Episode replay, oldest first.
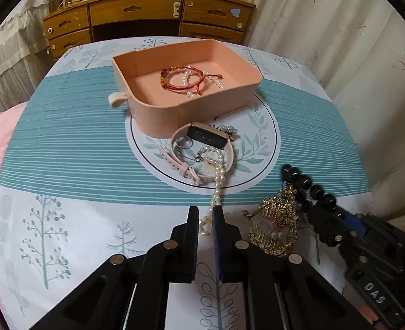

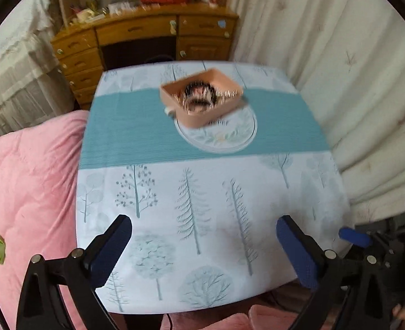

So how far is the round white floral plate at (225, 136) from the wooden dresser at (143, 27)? 0.882m
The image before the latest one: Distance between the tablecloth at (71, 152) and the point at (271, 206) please 0.235m
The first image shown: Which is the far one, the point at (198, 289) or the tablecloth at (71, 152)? the tablecloth at (71, 152)
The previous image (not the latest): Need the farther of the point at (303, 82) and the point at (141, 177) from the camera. the point at (303, 82)
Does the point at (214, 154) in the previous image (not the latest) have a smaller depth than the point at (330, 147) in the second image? yes
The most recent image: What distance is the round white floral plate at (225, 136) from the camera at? 0.386m
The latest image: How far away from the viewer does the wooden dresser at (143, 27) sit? 0.715m
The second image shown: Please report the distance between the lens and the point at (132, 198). 0.304m
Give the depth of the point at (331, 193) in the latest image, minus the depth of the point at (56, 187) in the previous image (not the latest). 0.214m
